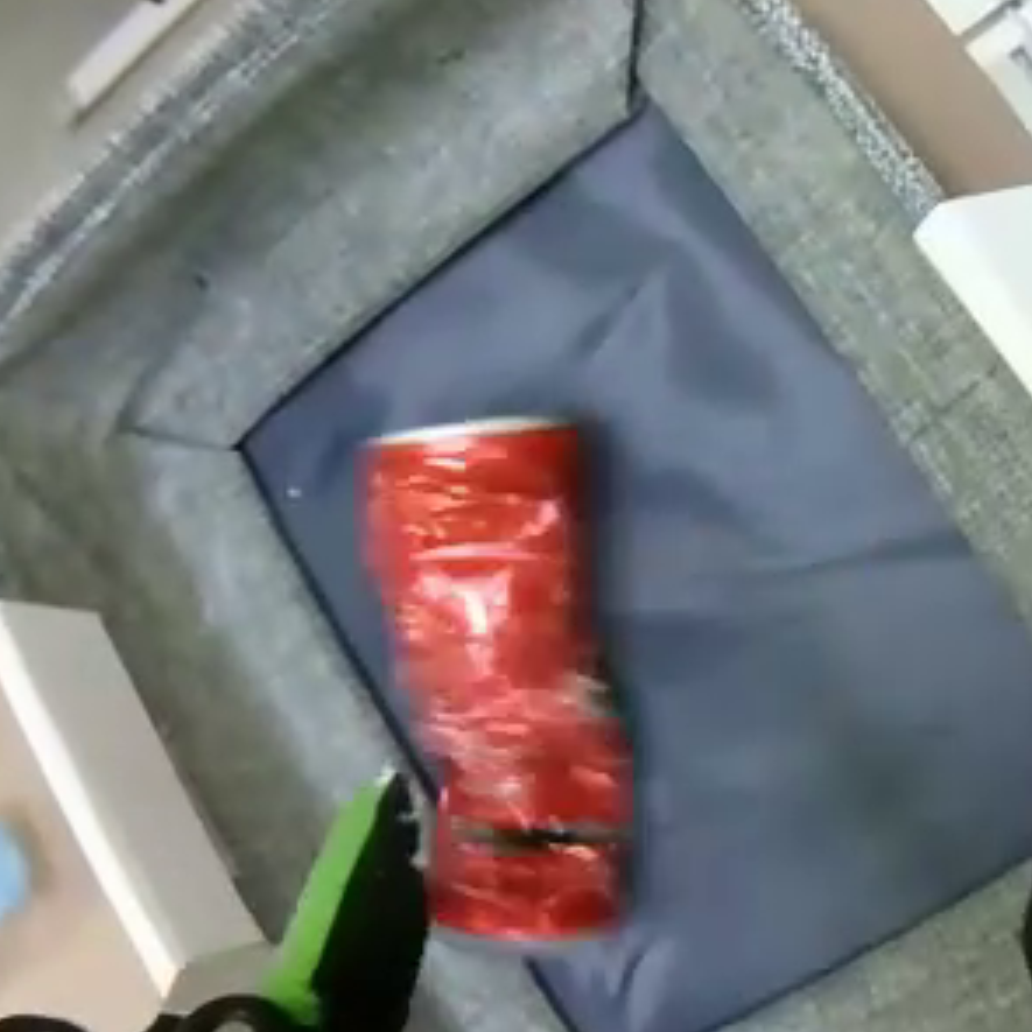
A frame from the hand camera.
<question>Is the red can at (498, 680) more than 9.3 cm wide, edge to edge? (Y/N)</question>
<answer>N</answer>
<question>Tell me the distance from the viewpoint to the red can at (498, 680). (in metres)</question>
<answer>0.302 m, roughly.</answer>
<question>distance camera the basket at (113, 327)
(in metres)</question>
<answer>I'd estimate 0.318 m.</answer>
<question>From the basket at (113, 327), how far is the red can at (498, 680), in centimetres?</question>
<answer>About 14.1 cm.</answer>
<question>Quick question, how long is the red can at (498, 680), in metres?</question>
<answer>It measures roughly 0.130 m.</answer>
